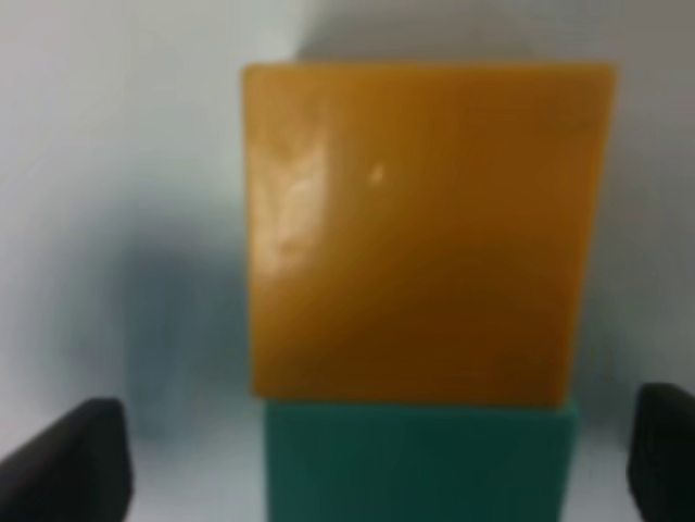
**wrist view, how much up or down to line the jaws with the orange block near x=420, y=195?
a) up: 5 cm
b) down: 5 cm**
a) up: 5 cm

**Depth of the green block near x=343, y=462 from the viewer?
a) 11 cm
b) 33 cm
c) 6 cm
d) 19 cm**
a) 11 cm

